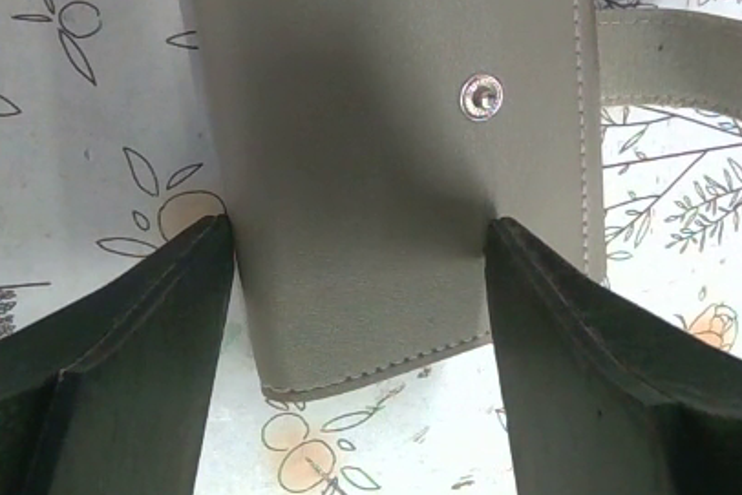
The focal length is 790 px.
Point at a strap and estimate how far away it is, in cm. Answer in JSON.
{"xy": [680, 53], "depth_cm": 16.2}
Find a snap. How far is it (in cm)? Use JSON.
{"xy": [481, 97], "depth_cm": 14.4}
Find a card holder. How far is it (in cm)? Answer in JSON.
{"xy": [379, 17], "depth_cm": 13.5}
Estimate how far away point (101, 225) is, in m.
0.144
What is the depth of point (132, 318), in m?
0.094
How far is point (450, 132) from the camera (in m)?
0.144
